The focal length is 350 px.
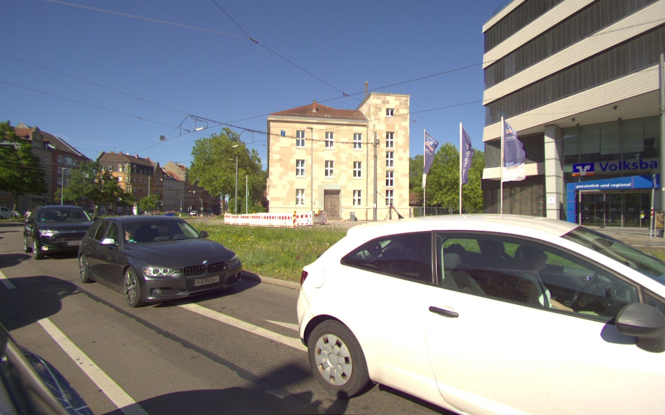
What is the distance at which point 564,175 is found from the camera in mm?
29515

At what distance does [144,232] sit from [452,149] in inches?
2654

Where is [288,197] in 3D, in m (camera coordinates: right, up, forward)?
(-4.71, 1.08, 41.82)

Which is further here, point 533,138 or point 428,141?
point 533,138

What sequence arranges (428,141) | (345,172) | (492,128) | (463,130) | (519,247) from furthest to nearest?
(345,172) > (492,128) > (428,141) > (463,130) > (519,247)

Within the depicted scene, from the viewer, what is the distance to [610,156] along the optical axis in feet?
89.1

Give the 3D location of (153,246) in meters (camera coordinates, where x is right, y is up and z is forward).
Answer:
(-2.94, -0.66, 5.86)

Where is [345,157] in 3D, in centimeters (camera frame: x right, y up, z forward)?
(230, 596, 4317)

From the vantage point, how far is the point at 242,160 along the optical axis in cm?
6770

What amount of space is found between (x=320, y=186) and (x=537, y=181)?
2287cm

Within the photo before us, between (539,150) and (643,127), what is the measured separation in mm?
6927

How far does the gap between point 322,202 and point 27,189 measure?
144 feet

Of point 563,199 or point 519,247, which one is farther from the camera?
point 563,199

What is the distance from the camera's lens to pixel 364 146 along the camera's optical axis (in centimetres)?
4364

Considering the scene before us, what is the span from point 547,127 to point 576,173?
449 cm

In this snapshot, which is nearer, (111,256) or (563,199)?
(111,256)

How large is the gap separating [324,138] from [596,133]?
2681cm

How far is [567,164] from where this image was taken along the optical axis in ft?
95.7

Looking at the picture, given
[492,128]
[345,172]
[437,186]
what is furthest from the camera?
[437,186]

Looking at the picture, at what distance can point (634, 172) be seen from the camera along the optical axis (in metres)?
29.4

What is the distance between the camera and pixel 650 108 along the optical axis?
943 inches

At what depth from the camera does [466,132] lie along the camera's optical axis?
2294cm

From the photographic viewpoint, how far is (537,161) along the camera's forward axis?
1228 inches
